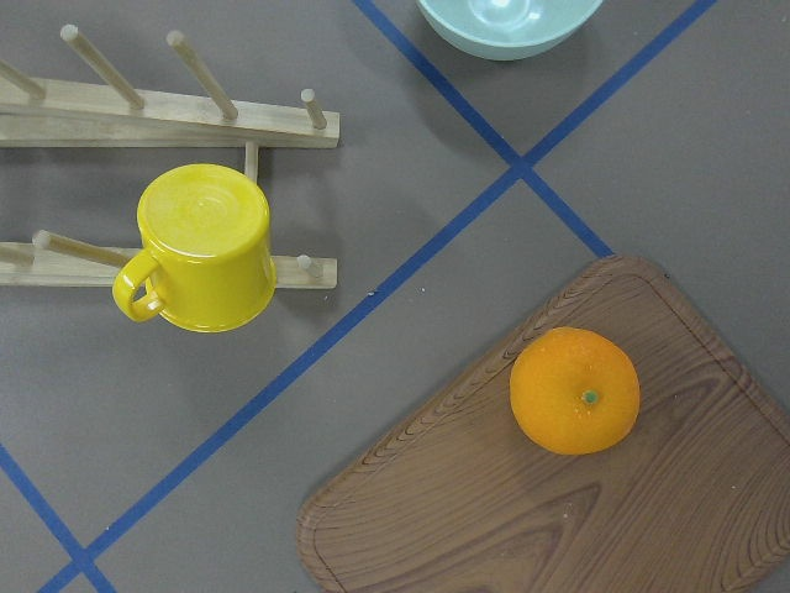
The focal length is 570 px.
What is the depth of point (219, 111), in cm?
37.3
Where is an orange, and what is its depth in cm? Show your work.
Location: (574, 383)
Edges: (510, 391), (638, 391)
Apparent span = 638 - 510 = 128 px
Real span ≈ 7.0 cm
Depth = focal length · real span / apparent span = 570 · 7.0 / 128 = 31.2 cm
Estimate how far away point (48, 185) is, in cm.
41.0
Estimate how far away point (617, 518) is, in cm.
36.2
